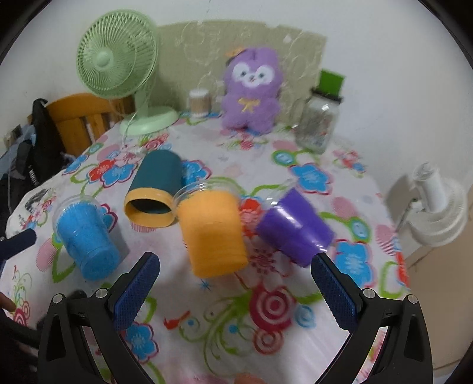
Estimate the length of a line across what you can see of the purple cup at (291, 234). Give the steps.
Actual span: about 5.9 cm
Endpoints: (276, 249), (316, 211)
Span in pixels = sqrt((316 - 276)^2 + (249 - 211)^2) = 55 px
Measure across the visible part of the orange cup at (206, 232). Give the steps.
Actual span: about 6.1 cm
Endpoints: (182, 237), (243, 227)
Span in pixels = sqrt((243 - 182)^2 + (237 - 227)^2) = 62 px
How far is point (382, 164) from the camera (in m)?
0.48
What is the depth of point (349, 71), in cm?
31.6
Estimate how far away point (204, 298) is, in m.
0.17
